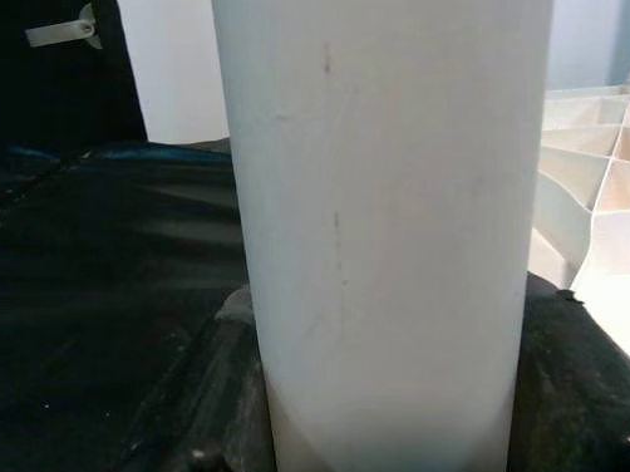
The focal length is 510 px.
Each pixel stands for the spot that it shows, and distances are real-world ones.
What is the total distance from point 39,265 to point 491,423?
12.91 inches

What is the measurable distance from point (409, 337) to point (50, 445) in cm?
18.1

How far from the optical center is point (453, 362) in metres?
0.060

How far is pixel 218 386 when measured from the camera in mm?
61

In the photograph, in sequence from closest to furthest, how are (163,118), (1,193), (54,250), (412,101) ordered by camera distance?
1. (412,101)
2. (54,250)
3. (1,193)
4. (163,118)

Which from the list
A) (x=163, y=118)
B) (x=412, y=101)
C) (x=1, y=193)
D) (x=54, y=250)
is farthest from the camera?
(x=163, y=118)

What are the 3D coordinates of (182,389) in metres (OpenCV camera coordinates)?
(-0.016, 0.019, 0.062)

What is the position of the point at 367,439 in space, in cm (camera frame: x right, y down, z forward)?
(0.7, 2.5, 6.3)

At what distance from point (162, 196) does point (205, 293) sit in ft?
0.595

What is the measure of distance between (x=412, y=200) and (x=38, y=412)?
8.08 inches

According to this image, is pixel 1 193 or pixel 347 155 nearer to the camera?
pixel 347 155

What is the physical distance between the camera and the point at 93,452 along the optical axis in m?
0.184

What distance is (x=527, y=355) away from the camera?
65 mm

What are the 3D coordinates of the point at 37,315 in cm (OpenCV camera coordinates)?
(-14.6, 4.2, 27.0)

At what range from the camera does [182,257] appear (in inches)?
12.82

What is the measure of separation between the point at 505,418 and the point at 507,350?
1.0 centimetres

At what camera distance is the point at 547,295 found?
7.1 cm

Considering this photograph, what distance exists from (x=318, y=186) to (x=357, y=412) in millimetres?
28

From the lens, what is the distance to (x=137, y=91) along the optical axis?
2.259ft

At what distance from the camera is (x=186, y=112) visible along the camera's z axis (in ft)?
2.264

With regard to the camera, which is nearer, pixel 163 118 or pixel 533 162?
pixel 533 162

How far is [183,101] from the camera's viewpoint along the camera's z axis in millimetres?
685
